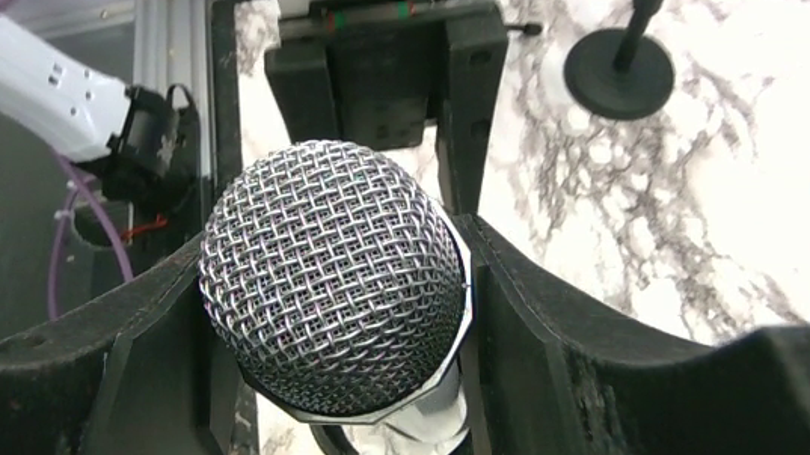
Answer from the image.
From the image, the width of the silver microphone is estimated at 5 centimetres.
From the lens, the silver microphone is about 9 centimetres away.
